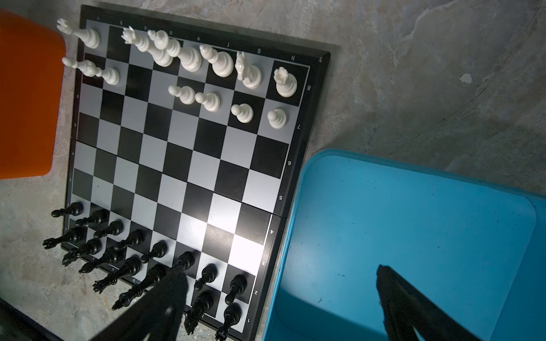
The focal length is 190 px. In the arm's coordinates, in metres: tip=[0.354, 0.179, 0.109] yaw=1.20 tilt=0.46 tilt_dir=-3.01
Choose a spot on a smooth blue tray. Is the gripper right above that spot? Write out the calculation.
Smooth blue tray: pixel (457, 231)
Where the gripper would land: (301, 215)
Error right in the image ~ 0.132 m
Error up in the image ~ -0.005 m
Image right, in the arm's axes = (cos(yaw), sin(yaw)) = (cos(1.20), sin(1.20)) = (0.362, 0.932)
Image up, in the arm's axes = (-sin(yaw), cos(yaw)) = (-0.932, 0.362)
Move = error right * image right + error up * image up = 0.132 * (0.362, 0.932) + (-0.005) * (-0.932, 0.362) = (0.052, 0.121) m
Goal = tip + move = (0.354, 0.179) + (0.052, 0.121) = (0.406, 0.300) m
Distance to move = sqrt(0.052**2 + 0.121**2) = 0.132 m
Lined up (within 0.02 m)? 0.132 >= 0.02, so no
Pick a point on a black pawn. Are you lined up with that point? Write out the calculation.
Black pawn: pixel (209, 272)
Where the gripper would land: (301, 215)
Error right in the image ~ -0.092 m
Error up in the image ~ -0.057 m
Image right, in the arm's axes = (cos(yaw), sin(yaw)) = (cos(1.20), sin(1.20)) = (0.362, 0.932)
Image up, in the arm's axes = (-sin(yaw), cos(yaw)) = (-0.932, 0.362)
Move = error right * image right + error up * image up = -0.092 * (0.362, 0.932) + (-0.057) * (-0.932, 0.362) = (0.020, -0.106) m
Goal = tip + move = (0.354, 0.179) + (0.020, -0.106) = (0.374, 0.073) m
Distance to move = sqrt(0.020**2 + (-0.106)**2) = 0.108 m
Lined up (within 0.02 m)? 0.108 >= 0.02, so no
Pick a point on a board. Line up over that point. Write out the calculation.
Board: pixel (192, 174)
Where the gripper would land: (301, 215)
Error right in the image ~ -0.111 m
Error up in the image ~ 0.037 m
Image right, in the arm's axes = (cos(yaw), sin(yaw)) = (cos(1.20), sin(1.20)) = (0.362, 0.932)
Image up, in the arm's axes = (-sin(yaw), cos(yaw)) = (-0.932, 0.362)
Move = error right * image right + error up * image up = -0.111 * (0.362, 0.932) + 0.037 * (-0.932, 0.362) = (-0.075, -0.090) m
Goal = tip + move = (0.354, 0.179) + (-0.075, -0.090) = (0.279, 0.089) m
Distance to move = sqrt((-0.075)**2 + (-0.090)**2) = 0.117 m
Lined up already (within 0.02 m)? 0.117 >= 0.02, so no
